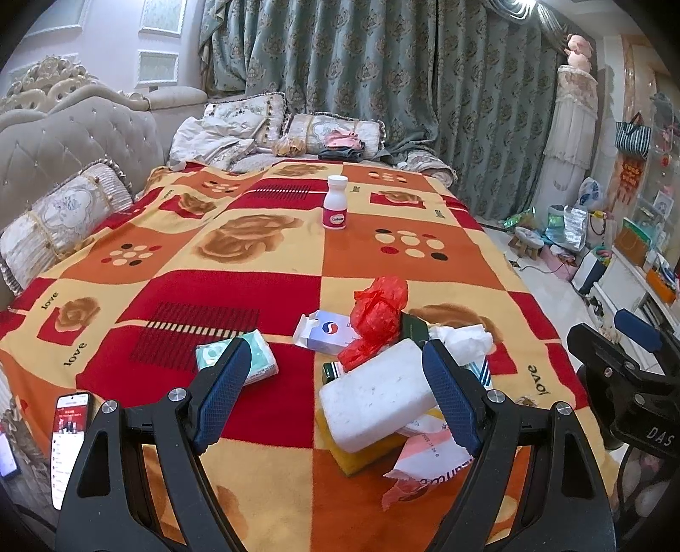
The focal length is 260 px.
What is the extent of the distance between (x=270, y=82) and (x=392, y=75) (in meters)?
0.901

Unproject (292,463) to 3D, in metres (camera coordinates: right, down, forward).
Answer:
(-0.038, 0.161, 0.182)

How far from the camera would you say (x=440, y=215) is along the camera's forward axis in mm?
662

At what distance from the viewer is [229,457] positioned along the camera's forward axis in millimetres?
177

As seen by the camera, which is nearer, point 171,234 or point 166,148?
point 171,234

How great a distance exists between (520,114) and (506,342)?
2330mm

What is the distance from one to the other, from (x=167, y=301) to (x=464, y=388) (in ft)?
1.239

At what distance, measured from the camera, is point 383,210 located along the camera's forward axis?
640 millimetres

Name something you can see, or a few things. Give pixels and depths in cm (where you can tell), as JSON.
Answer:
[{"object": "white-blue carton", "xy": [327, 333], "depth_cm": 28.7}, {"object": "phone", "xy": [68, 442]}, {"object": "yellow sponge", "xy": [361, 452]}, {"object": "red plastic bag", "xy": [378, 310], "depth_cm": 26.2}, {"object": "patterned blanket", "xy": [238, 293], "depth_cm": 35.1}, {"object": "pink label", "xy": [336, 208], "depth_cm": 50.5}]

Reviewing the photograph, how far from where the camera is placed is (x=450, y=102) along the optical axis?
155.8cm

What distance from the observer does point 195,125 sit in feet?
4.429

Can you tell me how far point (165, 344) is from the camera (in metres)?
0.263

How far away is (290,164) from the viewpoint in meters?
0.963

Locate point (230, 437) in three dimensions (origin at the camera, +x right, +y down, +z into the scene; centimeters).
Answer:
(-9.7, 14.6, 19.3)

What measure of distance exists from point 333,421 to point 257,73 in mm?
2175

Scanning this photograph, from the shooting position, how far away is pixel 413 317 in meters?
0.306

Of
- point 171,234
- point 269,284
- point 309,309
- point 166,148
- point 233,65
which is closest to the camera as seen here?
point 309,309

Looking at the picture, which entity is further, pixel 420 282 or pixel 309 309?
pixel 420 282
